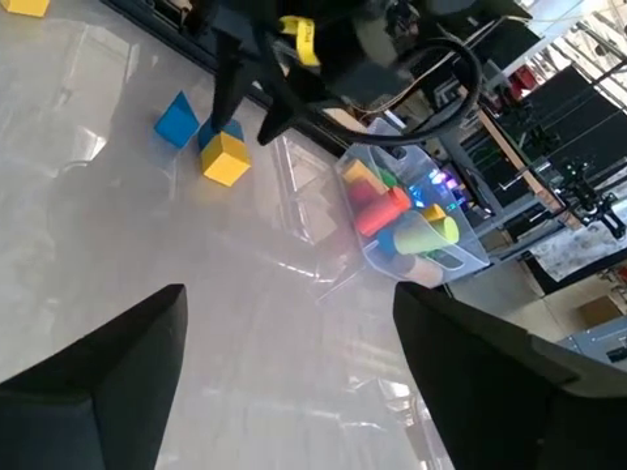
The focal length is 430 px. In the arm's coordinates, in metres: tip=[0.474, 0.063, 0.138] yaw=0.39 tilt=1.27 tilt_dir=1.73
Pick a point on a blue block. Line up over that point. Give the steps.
Blue block: at (178, 124)
Spot straight below the gripper: (83, 466)
Offset right in the picture ≈ -0.007 m (measured in the arm's xy plane; from this camera angle, the point appears right of the landing spot)
Offset up in the picture ≈ 0.258 m
Picture right, in the arm's axes = (cos(yaw), sin(yaw)) = (cos(0.39), sin(0.39)) = (0.925, 0.380)
Picture up, in the arm's axes = (-sin(yaw), cos(yaw)) = (-0.380, 0.925)
Move = offset right × picture right + offset up × picture up = -0.007 × (0.925, 0.380) + 0.258 × (-0.380, 0.925) = (-0.105, 0.236) m
New position = tip + move = (0.474, 0.063) + (-0.105, 0.236) = (0.369, 0.299) m
Distance to move = √((-0.105)² + 0.236²) = 0.258 m
Already lined up (within 0.02 m)? 0.258 ≥ 0.02, so no
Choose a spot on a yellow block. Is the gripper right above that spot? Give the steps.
Yellow block: at (224, 156)
Spot straight below the gripper: (83, 466)
Offset right in the picture ≈ 0.034 m
Offset up in the picture ≈ 0.238 m
Picture right, in the arm's axes = (cos(yaw), sin(yaw)) = (cos(0.39), sin(0.39)) = (0.925, 0.380)
Picture up, in the arm's axes = (-sin(yaw), cos(yaw)) = (-0.380, 0.925)
Move = offset right × picture right + offset up × picture up = 0.034 × (0.925, 0.380) + 0.238 × (-0.380, 0.925) = (-0.059, 0.233) m
New position = tip + move = (0.474, 0.063) + (-0.059, 0.233) = (0.415, 0.296) m
Distance to move = √((-0.059)² + 0.233²) = 0.240 m
Lined up (within 0.02 m)? 0.240 ≥ 0.02, so no
